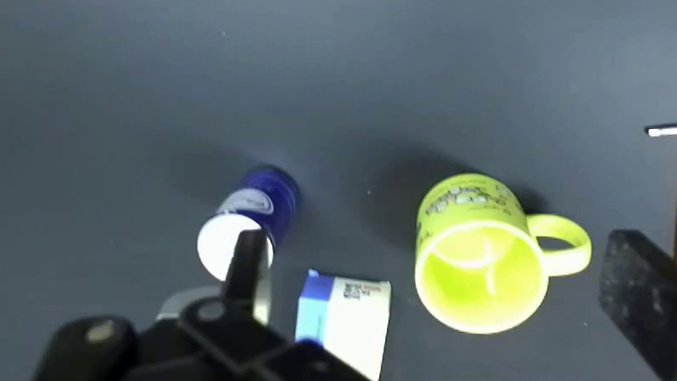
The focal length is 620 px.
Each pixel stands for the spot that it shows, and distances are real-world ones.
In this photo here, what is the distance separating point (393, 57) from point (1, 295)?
1.434 ft

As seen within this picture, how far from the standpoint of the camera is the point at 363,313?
50.5 cm

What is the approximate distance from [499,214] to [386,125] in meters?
0.12

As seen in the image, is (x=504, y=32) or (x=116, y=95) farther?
(x=116, y=95)

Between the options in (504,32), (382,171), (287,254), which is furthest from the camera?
(287,254)

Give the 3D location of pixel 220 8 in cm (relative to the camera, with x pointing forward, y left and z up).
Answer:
(47.2, 9.1, 13.9)

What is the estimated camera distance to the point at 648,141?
47.3 centimetres

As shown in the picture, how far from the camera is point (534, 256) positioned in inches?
17.00

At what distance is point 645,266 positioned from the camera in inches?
5.58

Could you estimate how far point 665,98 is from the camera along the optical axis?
0.46 metres

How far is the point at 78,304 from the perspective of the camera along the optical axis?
589 mm

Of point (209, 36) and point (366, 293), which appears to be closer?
point (209, 36)

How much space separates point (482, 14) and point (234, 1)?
0.607 ft

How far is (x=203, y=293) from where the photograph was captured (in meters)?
0.57

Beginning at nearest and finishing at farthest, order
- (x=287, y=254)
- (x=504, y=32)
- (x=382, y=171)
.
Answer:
(x=504, y=32)
(x=382, y=171)
(x=287, y=254)

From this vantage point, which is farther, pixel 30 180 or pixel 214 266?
pixel 30 180

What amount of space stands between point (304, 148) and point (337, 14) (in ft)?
0.36

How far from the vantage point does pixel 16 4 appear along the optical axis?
1.606ft

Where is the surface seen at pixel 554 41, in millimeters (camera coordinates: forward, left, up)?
(454, -157, 109)

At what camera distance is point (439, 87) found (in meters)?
0.47

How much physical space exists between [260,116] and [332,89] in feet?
0.21

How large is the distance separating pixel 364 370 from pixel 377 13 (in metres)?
0.29

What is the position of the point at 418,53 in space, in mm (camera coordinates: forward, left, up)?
(468, -60, 103)
